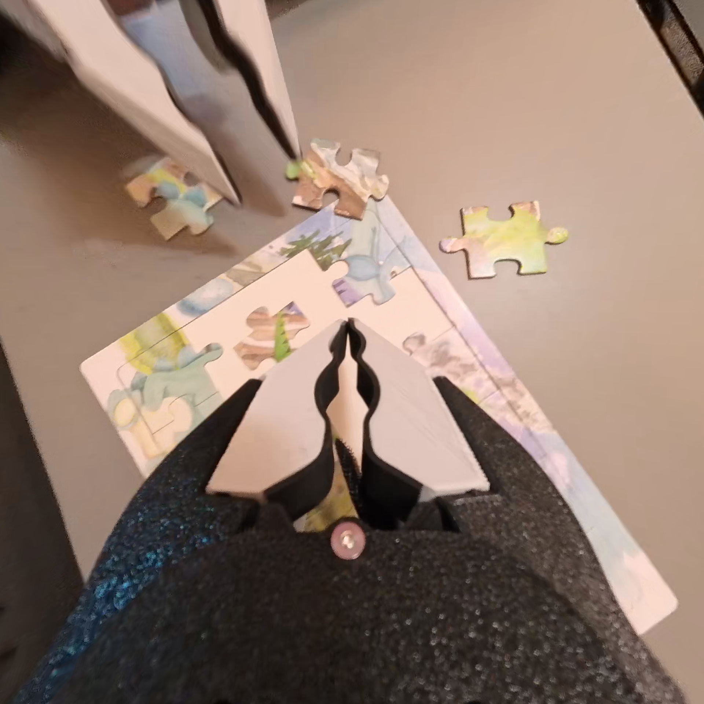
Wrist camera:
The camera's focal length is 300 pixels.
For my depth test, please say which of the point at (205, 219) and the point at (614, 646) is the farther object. the point at (205, 219)
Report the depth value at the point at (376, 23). 193 mm
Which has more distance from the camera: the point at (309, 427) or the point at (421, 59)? the point at (421, 59)
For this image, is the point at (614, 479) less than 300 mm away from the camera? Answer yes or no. yes
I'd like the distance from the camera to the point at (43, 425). 177 mm
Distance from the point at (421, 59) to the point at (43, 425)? 328 mm
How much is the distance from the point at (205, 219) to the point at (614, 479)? 289 mm
